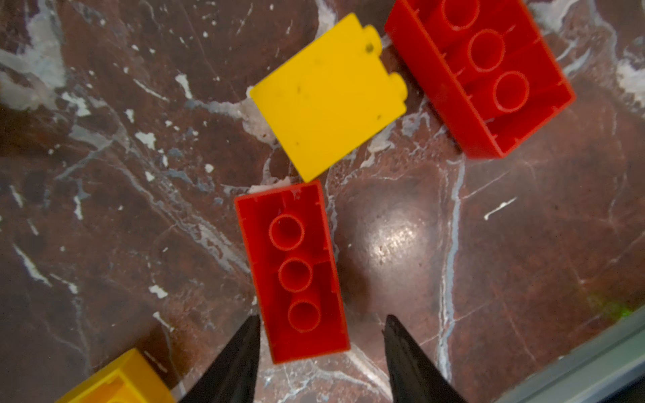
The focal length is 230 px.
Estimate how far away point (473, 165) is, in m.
0.104
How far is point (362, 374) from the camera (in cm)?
11.7
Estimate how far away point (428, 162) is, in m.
0.104
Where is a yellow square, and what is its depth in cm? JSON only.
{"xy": [330, 98], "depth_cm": 7.0}
